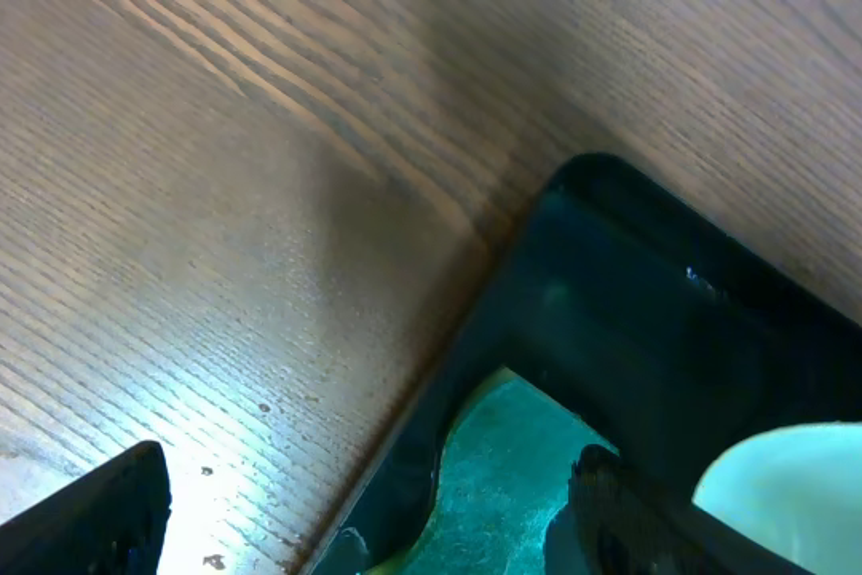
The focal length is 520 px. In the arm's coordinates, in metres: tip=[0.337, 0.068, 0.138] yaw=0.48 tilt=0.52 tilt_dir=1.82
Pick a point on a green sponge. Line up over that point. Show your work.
Green sponge: pixel (503, 465)
Spot straight below the gripper: (327, 374)
Offset right in the picture ≈ 0.075 m
Offset up in the picture ≈ -0.036 m
Picture right, in the arm's axes = (cos(yaw), sin(yaw)) = (cos(0.48), sin(0.48)) = (0.887, 0.462)
Picture up, in the arm's axes = (-sin(yaw), cos(yaw)) = (-0.462, 0.887)
Move = offset right × picture right + offset up × picture up = 0.075 × (0.887, 0.462) + (-0.036) × (-0.462, 0.887) = (0.083, 0.003) m
New position = tip + move = (0.337, 0.068) + (0.083, 0.003) = (0.420, 0.071) m
Length of the move = √(0.083² + 0.003²) = 0.083 m
Lined up before the move (within 0.02 m)? 0.083 ≥ 0.02, so no
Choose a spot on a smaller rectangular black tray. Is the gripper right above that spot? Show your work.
Smaller rectangular black tray: pixel (687, 337)
Spot straight below the gripper: (327, 374)
Offset right in the picture ≈ 0.182 m
Offset up in the picture ≈ 0.018 m
Picture right, in the arm's axes = (cos(yaw), sin(yaw)) = (cos(0.48), sin(0.48)) = (0.887, 0.462)
Picture up, in the arm's axes = (-sin(yaw), cos(yaw)) = (-0.462, 0.887)
Move = offset right × picture right + offset up × picture up = 0.182 × (0.887, 0.462) + 0.018 × (-0.462, 0.887) = (0.153, 0.100) m
New position = tip + move = (0.337, 0.068) + (0.153, 0.100) = (0.490, 0.168) m
Length of the move = √(0.153² + 0.100²) = 0.183 m
Lined up (within 0.02 m)? 0.183 ≥ 0.02, so no
